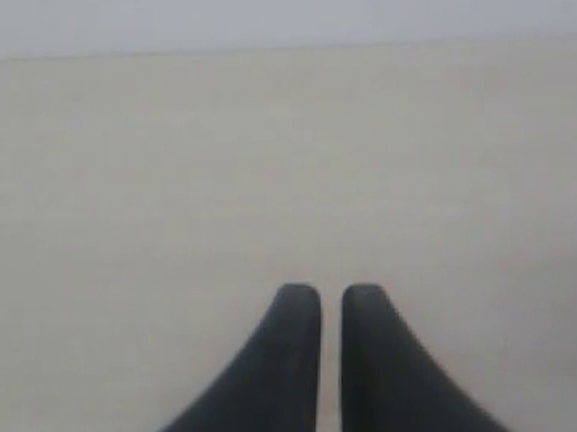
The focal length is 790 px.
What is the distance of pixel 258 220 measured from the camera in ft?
1.542

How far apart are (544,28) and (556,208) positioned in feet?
0.839

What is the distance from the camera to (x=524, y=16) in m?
0.638

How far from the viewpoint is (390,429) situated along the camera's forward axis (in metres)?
0.078

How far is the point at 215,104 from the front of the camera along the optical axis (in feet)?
1.975

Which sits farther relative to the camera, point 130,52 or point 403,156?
point 130,52

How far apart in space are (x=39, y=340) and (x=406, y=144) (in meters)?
0.256

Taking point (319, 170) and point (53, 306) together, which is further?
point (319, 170)

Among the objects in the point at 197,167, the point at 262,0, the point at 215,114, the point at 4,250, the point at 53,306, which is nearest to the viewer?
the point at 53,306

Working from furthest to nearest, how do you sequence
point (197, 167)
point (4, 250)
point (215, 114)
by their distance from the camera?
point (215, 114), point (197, 167), point (4, 250)

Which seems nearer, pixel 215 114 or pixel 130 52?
pixel 215 114

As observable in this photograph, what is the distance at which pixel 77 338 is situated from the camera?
406 mm

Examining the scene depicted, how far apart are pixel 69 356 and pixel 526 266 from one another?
23.3cm

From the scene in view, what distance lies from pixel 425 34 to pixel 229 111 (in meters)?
0.189

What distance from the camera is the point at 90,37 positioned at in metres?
0.684

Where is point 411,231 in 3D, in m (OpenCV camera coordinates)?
(0.069, 0.009, 0.444)

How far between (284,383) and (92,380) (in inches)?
12.33

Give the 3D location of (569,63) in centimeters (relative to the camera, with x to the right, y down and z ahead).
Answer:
(22.0, -11.9, 59.8)

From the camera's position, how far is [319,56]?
2.146ft

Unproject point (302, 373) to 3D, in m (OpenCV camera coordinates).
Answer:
(0.002, 0.018, 0.090)

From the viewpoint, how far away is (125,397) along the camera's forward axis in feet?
1.214

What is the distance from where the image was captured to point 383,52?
650mm

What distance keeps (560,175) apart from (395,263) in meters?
0.130
